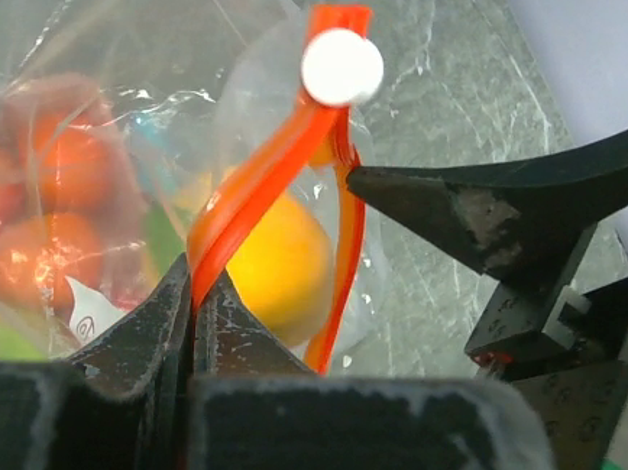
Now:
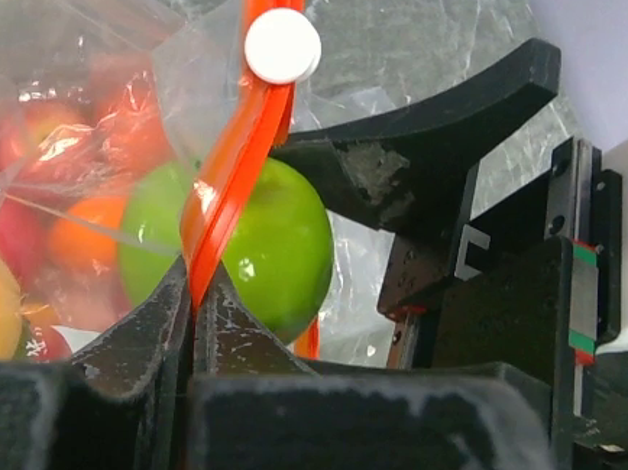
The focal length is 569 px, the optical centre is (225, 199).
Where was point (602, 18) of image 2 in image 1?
out of view
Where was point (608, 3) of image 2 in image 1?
out of view
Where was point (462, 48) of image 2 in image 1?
[422, 20]
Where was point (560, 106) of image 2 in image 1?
[528, 71]
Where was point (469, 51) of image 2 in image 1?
[430, 23]
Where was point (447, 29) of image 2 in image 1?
[405, 1]
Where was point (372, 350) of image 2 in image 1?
[348, 360]
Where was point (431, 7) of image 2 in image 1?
out of view
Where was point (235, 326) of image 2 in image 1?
on the gripper
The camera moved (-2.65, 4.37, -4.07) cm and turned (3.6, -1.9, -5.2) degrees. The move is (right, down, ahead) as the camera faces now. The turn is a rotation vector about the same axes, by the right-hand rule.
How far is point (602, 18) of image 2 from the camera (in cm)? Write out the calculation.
Match in image 1: out of view, so can't triangulate
Estimated depth: about 74.5 cm
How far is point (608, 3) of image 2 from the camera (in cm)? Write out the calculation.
Match in image 1: out of view, so can't triangulate
Estimated depth: about 73.7 cm
